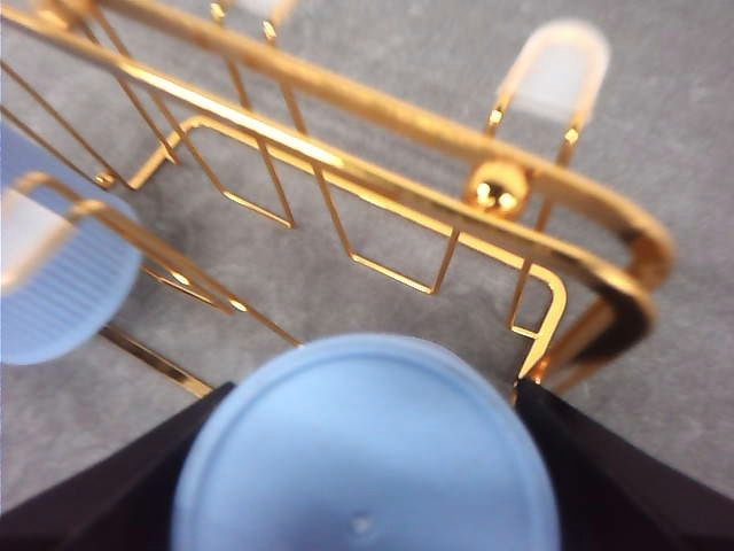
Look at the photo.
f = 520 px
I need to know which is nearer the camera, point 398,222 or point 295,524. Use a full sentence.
Comparing how far point 398,222 and point 295,524 are from the camera, the nearer is point 295,524.
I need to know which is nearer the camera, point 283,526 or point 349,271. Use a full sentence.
Comparing how far point 283,526 and point 349,271 are from the camera, the nearer is point 283,526.
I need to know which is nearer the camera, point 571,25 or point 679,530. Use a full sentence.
Comparing how far point 571,25 and point 679,530 are from the camera, the nearer is point 679,530.
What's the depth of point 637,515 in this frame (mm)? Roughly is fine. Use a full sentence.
By my estimate, point 637,515 is 74 mm from the camera.
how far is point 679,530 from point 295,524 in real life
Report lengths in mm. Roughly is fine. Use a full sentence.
Taking depth into account, point 295,524 and point 679,530 are 54 mm apart.
